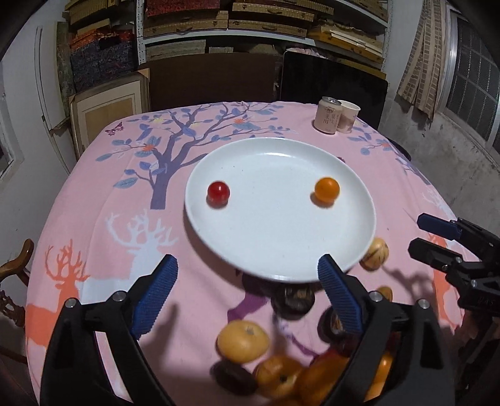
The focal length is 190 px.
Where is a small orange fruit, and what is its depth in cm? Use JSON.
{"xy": [327, 188], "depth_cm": 24.6}
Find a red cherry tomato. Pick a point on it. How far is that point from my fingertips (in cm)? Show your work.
Where the fingertips would meet: at (246, 255), depth: about 13.1 cm
Red cherry tomato: at (217, 191), depth: about 23.5 cm
Ahead = object depth - fingertip depth = 23.5 - 13.1 = 10.4 cm
Right of the fingertips: about -3.6 cm
Down from the fingertips: about -5.2 cm
Distance = sqrt(ahead^2 + right^2 + down^2) = sqrt(10.4^2 + (-3.6)^2 + (-5.2)^2) = 12.2 cm
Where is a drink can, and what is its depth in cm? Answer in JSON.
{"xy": [327, 114], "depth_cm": 41.6}
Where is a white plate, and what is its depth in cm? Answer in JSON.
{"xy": [274, 238], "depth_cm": 22.3}
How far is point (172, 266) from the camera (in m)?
0.104
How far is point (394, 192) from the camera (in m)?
0.304
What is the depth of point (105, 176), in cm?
28.0
